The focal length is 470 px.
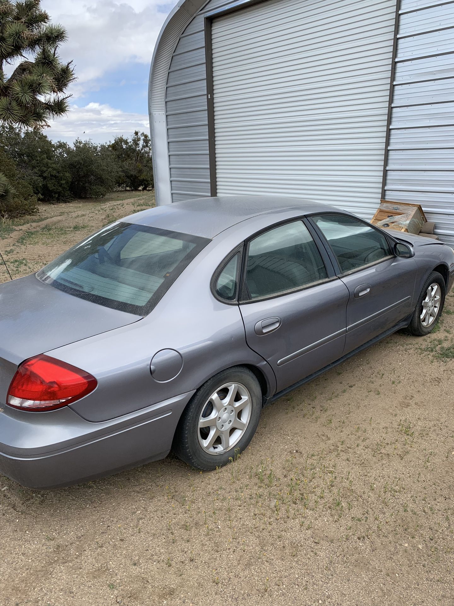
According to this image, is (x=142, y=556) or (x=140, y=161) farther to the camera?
(x=140, y=161)

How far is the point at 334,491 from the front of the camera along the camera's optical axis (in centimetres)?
272

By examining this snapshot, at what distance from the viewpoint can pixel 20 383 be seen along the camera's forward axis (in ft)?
7.30

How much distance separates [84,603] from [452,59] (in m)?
7.73

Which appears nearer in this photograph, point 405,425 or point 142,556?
point 142,556

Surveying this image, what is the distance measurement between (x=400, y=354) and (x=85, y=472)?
10.5 feet

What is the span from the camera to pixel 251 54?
9977 mm

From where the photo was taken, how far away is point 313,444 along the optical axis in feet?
10.4

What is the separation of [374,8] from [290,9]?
195cm

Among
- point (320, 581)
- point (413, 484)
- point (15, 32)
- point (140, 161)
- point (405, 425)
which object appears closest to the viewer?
point (320, 581)

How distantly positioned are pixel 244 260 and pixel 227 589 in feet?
5.82

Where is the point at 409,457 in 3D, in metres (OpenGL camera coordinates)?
(1.17, -0.99, -3.01)

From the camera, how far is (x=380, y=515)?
8.36ft

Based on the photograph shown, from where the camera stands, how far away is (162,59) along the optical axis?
463 inches

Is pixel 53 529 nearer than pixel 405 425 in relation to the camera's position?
Yes

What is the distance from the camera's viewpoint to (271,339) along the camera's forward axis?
2.94 m

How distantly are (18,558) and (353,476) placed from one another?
74.4 inches

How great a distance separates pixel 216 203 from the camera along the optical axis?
3.70 meters

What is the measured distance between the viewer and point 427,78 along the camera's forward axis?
23.1ft

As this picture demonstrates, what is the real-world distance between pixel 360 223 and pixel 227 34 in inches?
331

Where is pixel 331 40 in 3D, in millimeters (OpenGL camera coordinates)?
(1887, 4752, -8469)

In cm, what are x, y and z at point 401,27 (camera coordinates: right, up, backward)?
(271, 428, -728)

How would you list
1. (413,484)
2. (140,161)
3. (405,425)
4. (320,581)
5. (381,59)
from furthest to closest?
(140,161)
(381,59)
(405,425)
(413,484)
(320,581)
